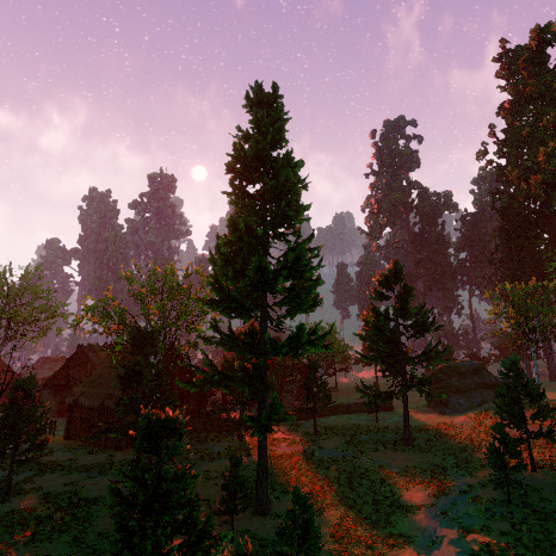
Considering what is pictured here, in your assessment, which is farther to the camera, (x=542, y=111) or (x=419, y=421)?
(x=542, y=111)

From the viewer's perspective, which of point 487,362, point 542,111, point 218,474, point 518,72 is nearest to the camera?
point 218,474

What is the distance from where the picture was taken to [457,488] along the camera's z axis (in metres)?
21.2

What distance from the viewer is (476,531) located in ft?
52.4

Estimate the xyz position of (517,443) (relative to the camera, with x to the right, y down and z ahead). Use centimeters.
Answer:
(1301, 886, 2011)

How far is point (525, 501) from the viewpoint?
57.6ft

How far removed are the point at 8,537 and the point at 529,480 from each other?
2435cm

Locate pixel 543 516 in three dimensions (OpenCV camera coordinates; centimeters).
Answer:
(1160, 1028, 1625)

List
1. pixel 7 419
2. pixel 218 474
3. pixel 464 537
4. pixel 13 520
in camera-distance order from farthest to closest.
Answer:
pixel 218 474
pixel 7 419
pixel 13 520
pixel 464 537

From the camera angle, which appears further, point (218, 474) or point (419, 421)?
point (419, 421)

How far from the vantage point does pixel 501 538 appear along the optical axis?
15.1m

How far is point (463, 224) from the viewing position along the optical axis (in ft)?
226

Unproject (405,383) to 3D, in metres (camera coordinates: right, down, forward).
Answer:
(10.02, 8.10, 29.45)

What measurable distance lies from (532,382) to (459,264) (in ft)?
170

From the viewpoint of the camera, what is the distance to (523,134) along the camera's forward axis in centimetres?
3846

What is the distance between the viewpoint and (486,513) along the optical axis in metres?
17.1

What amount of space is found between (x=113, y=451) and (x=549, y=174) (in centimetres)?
5021

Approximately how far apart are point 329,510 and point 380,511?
2.69m

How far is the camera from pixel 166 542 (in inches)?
387

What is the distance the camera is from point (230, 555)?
21.8 feet

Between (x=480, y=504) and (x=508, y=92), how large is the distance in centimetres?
4836

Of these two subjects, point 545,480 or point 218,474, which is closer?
point 545,480

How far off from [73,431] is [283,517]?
23028mm
